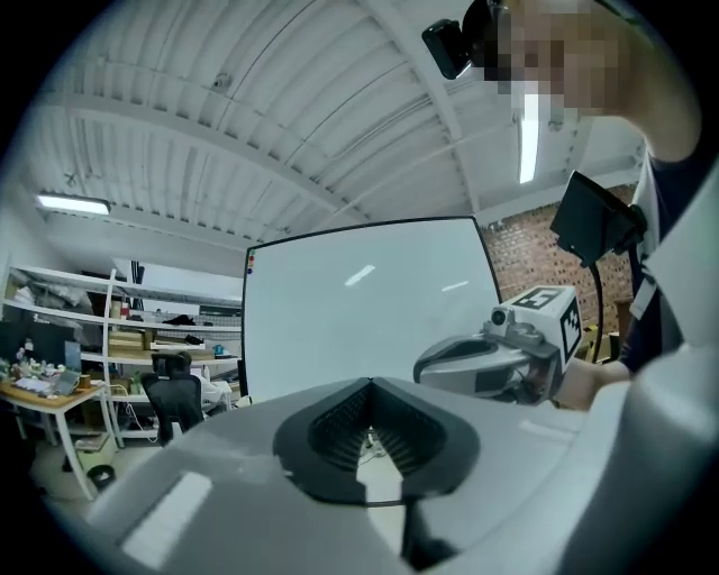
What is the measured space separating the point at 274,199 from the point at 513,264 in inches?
121.17

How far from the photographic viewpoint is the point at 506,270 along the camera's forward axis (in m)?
1.771

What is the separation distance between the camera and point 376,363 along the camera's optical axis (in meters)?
0.608

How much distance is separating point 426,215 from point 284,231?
7.305 feet

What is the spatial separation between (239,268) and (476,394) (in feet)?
11.533

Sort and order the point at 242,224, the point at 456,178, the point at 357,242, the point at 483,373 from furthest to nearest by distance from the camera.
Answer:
the point at 242,224 → the point at 456,178 → the point at 357,242 → the point at 483,373

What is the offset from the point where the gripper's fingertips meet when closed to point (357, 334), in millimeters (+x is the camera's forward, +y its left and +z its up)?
(529, 30, -116)

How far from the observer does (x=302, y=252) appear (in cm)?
74.4

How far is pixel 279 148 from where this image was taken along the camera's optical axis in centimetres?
120.4

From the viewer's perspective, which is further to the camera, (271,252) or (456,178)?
(456,178)

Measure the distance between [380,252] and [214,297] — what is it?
2.337 m

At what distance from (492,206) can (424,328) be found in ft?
8.820

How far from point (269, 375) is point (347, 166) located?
6.245 feet

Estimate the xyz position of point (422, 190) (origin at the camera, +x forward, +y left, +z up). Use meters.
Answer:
(1.944, -0.769, 1.295)

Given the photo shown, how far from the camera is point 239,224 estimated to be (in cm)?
203.8

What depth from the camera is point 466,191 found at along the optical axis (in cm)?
194.3

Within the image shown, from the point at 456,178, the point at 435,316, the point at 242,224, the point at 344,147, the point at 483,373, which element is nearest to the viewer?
the point at 483,373

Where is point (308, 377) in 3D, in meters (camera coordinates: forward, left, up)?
(0.617, 0.220, -0.352)

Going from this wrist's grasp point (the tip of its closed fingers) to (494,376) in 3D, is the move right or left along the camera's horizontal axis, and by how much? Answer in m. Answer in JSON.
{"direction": "right", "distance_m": 0.098}

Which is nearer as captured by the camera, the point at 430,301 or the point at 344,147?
the point at 430,301

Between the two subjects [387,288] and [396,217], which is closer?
[387,288]

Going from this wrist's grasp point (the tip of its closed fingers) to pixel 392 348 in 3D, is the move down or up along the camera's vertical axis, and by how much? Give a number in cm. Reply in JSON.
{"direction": "down", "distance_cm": 16.7}

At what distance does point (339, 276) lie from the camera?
2.293ft

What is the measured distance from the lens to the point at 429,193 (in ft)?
6.570

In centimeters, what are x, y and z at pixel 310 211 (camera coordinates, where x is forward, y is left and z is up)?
(210.2, 70.9, 105.6)

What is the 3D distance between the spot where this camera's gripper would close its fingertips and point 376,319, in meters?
0.540

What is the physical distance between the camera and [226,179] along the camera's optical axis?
1323 millimetres
